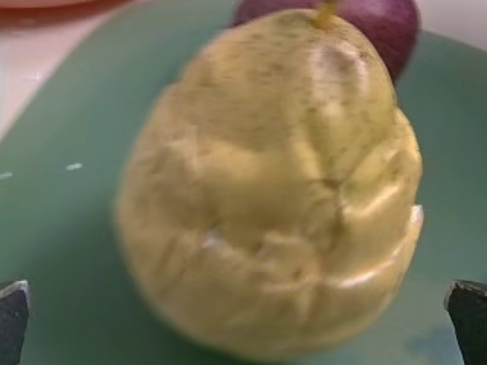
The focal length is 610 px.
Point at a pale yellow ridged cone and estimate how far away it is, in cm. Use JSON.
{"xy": [269, 216], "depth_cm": 10.9}
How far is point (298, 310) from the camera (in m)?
0.12
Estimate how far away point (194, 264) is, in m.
0.12
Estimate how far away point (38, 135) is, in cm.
21.0
